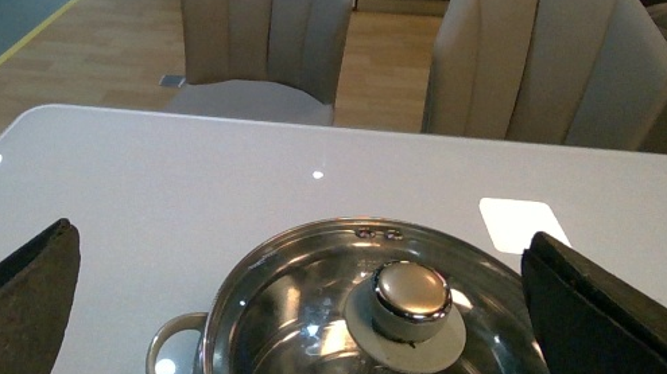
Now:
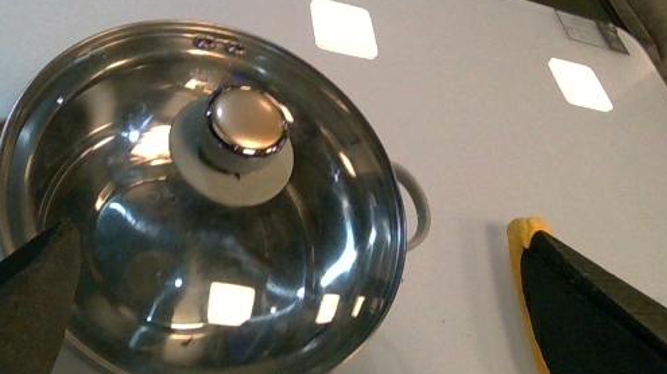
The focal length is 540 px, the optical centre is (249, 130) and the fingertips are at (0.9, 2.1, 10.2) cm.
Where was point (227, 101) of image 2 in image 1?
[390, 274]
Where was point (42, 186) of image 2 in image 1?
[240, 372]
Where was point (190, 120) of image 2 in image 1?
[361, 296]
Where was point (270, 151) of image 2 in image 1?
[437, 315]
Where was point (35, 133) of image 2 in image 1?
[230, 326]
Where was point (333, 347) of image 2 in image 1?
out of view
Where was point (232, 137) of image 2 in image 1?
[400, 305]
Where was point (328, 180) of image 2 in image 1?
[504, 352]
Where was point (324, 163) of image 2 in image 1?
[496, 335]
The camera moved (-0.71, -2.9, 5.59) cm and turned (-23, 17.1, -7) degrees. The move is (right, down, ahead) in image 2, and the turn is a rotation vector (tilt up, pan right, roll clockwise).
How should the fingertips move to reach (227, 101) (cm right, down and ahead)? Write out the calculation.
Same point in image 1: (390, 274)
Lens distortion: small
Without the rotation = (390, 274) rotated by (23, -17.1, 7) degrees = (218, 57)
Shift in y = 57 - 101 = -44 px
Pixels from centre = 57 - 130 = -73 px
Depth = (focal length · move down - pixels from centre · move ahead) / shift = (540 · (-2.9) - (-73) · 5.59) / (-44) = (-1566 - (-408.07)) / (-44) = -1157.93 / (-44) = 26.3 cm
Right of the camera = (x - centre x) · depth / focal length = (227 - 249) · 26.3 / 540 = -1.1 cm
Down from the camera = (y - centre y) · depth / focal length = (101 - 130) · 26.3 / 540 = -1.4 cm
From the fingertips = (right, down, depth) - fingertips = (-1.1, -1.4, 26.3) - (0.9, 2.1, 10.2) = (-2.0, -3.5, 16.1) cm
Between the fingers? no
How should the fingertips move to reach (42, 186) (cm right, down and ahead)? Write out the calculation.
Same point in image 1: (240, 372)
Lens distortion: small
Without the rotation = (240, 372) rotated by (23, -17.1, 7) degrees = (64, 134)
Shift in y = 134 - 186 = -52 px
Pixels from centre = 134 - 130 = 4 px
Depth = (focal length · move down - pixels from centre · move ahead) / shift = (540 · (-2.9) - 4 · 5.59) / (-52) = (-1566 - 22.36) / (-52) = -1588.36 / (-52) = 30.5 cm
Right of the camera = (x - centre x) · depth / focal length = (42 - 249) · 30.5 / 540 = -11.7 cm
Down from the camera = (y - centre y) · depth / focal length = (186 - 130) · 30.5 / 540 = 3.2 cm
From the fingertips = (right, down, depth) - fingertips = (-11.7, 3.2, 30.5) - (0.9, 2.1, 10.2) = (-12.6, 1.1, 20.3) cm
Between the fingers? no
